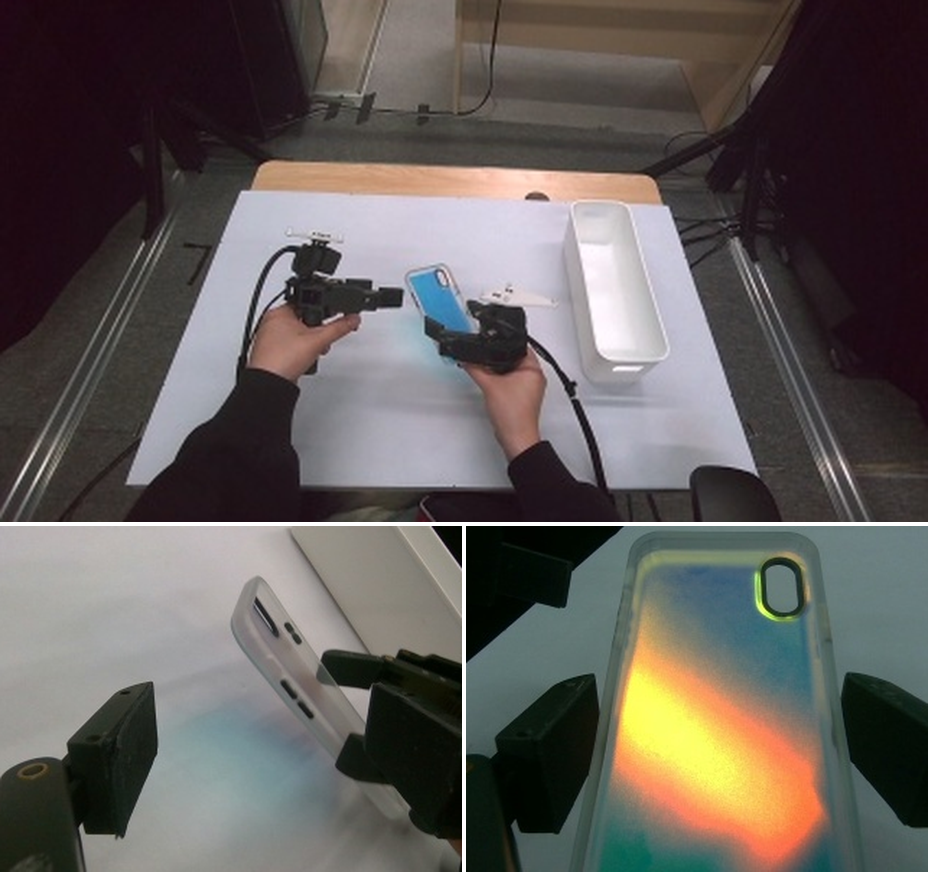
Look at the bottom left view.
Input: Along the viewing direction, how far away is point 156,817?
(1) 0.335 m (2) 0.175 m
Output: (2) 0.175 m
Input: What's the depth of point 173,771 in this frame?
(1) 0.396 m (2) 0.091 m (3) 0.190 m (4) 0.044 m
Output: (3) 0.190 m
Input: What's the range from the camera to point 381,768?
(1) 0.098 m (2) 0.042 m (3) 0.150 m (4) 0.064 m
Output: (1) 0.098 m
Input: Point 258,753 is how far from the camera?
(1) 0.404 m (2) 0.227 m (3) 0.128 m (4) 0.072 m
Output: (2) 0.227 m
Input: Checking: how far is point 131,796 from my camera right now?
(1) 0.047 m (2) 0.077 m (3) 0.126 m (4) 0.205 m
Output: (2) 0.077 m
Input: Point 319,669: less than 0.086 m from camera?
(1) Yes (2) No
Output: (2) No
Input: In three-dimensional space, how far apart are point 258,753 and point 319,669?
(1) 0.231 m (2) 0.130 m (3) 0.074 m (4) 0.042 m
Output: (3) 0.074 m
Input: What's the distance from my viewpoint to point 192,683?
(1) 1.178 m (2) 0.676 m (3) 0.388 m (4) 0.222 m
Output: (4) 0.222 m
